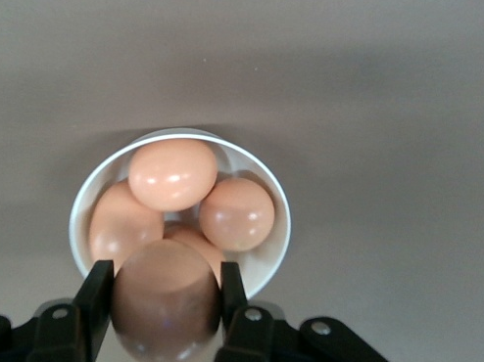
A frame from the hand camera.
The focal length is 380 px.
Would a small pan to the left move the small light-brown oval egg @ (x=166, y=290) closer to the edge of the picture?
no
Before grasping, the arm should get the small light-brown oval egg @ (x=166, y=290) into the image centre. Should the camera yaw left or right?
left
